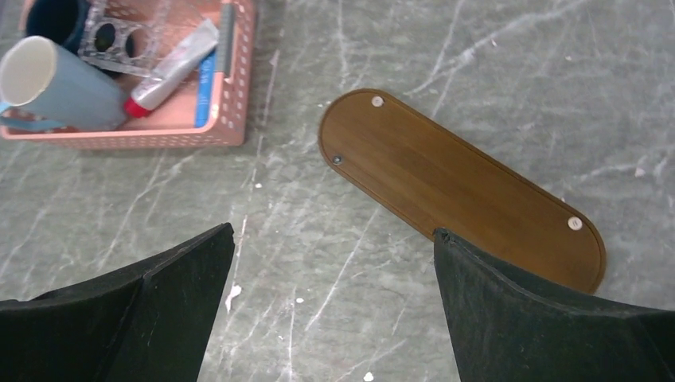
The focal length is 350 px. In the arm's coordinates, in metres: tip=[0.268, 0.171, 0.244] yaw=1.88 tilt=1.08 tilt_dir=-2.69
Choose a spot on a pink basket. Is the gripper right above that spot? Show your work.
Pink basket: pixel (181, 134)
Spot straight below the gripper: (395, 246)
Error right in the image ≈ -0.212 m
Error up in the image ≈ 0.115 m
Image right, in the arm's axes = (cos(yaw), sin(yaw)) = (cos(1.88), sin(1.88)) = (-0.304, 0.953)
Image up, in the arm's axes = (-sin(yaw), cos(yaw)) = (-0.953, -0.304)
Move = error right × image right + error up × image up = -0.212 × (-0.304, 0.953) + 0.115 × (-0.953, -0.304) = (-0.045, -0.237) m
Goal = tip + move = (0.268, 0.171) + (-0.045, -0.237) = (0.223, -0.066) m
Distance to move = √((-0.045)² + (-0.237)²) = 0.241 m
Lined up (within 0.02 m)? 0.241 ≥ 0.02, so no
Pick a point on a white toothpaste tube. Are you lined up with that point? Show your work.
White toothpaste tube: pixel (155, 87)
Spot straight below the gripper: (395, 246)
Error right in the image ≈ -0.295 m
Error up in the image ≈ 0.200 m
Image right, in the arm's axes = (cos(yaw), sin(yaw)) = (cos(1.88), sin(1.88)) = (-0.304, 0.953)
Image up, in the arm's axes = (-sin(yaw), cos(yaw)) = (-0.953, -0.304)
Move = error right × image right + error up × image up = -0.295 × (-0.304, 0.953) + 0.200 × (-0.953, -0.304) = (-0.101, -0.342) m
Goal = tip + move = (0.268, 0.171) + (-0.101, -0.342) = (0.167, -0.171) m
Distance to move = √((-0.101)² + (-0.342)²) = 0.357 m
Lined up (within 0.02 m)? 0.357 ≥ 0.02, so no
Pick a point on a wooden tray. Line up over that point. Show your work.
Wooden tray: pixel (427, 175)
Spot straight below the gripper: (395, 246)
Error right in the image ≈ 0.038 m
Error up in the image ≈ 0.070 m
Image right, in the arm's axes = (cos(yaw), sin(yaw)) = (cos(1.88), sin(1.88)) = (-0.304, 0.953)
Image up, in the arm's axes = (-sin(yaw), cos(yaw)) = (-0.953, -0.304)
Move = error right × image right + error up × image up = 0.038 × (-0.304, 0.953) + 0.070 × (-0.953, -0.304) = (-0.078, 0.015) m
Goal = tip + move = (0.268, 0.171) + (-0.078, 0.015) = (0.190, 0.186) m
Distance to move = √((-0.078)² + 0.015²) = 0.079 m
Lined up already (within 0.02 m)? 0.079 ≥ 0.02, so no
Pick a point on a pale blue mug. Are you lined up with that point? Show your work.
Pale blue mug: pixel (52, 87)
Spot straight below the gripper: (395, 246)
Error right in the image ≈ -0.348 m
Error up in the image ≈ 0.167 m
Image right, in the arm's axes = (cos(yaw), sin(yaw)) = (cos(1.88), sin(1.88)) = (-0.304, 0.953)
Image up, in the arm's axes = (-sin(yaw), cos(yaw)) = (-0.953, -0.304)
Move = error right × image right + error up × image up = -0.348 × (-0.304, 0.953) + 0.167 × (-0.953, -0.304) = (-0.053, -0.382) m
Goal = tip + move = (0.268, 0.171) + (-0.053, -0.382) = (0.215, -0.211) m
Distance to move = √((-0.053)² + (-0.382)²) = 0.386 m
Lined up (within 0.02 m)? 0.386 ≥ 0.02, so no
